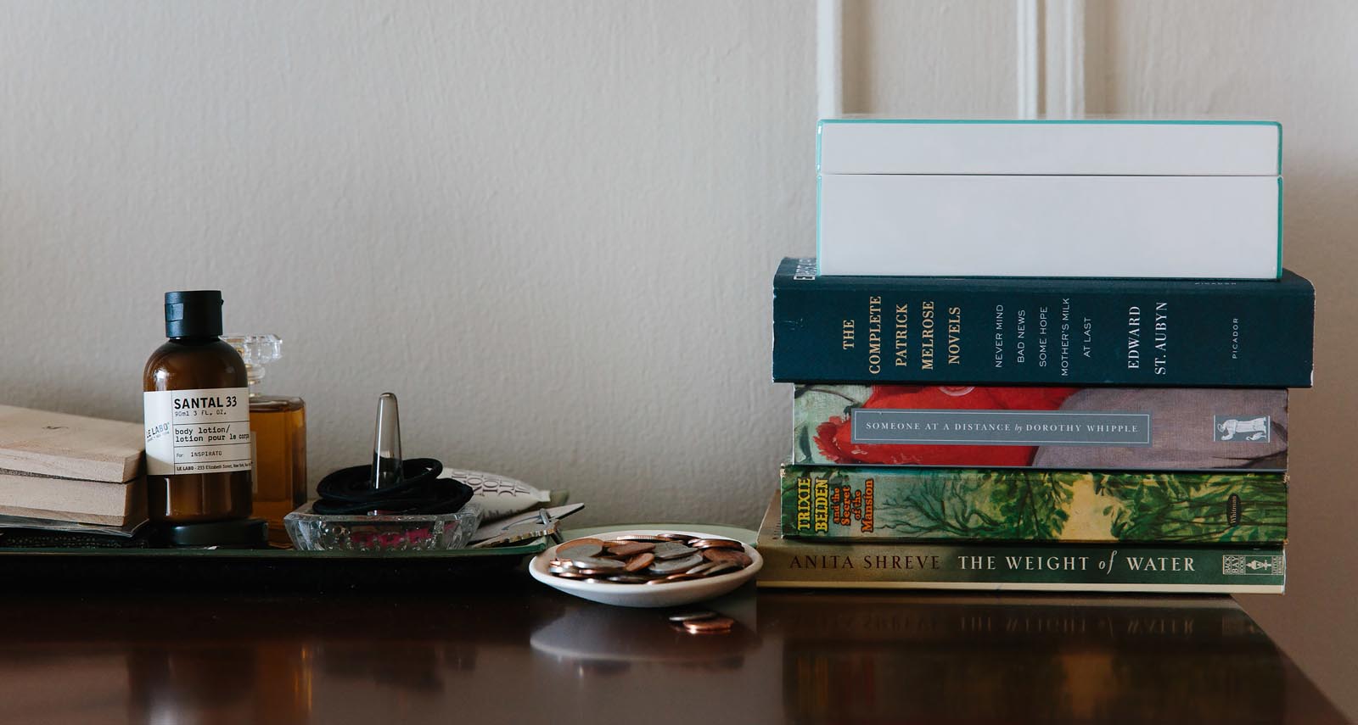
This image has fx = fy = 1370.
depth order the spot at 648,470 vs the dark teal hardcover book at 1042,331 - farther	The spot at 648,470.
estimated depth of the amber glass bottle at 196,415	22.7 inches.
range the spot at 653,20 to the pile of coin at 648,558	11.8 inches.
the pile of coin at 648,558 range from camera	21.3 inches.
depth order the small glass dish at 380,531 vs the spot at 532,147 - farther	The spot at 532,147.
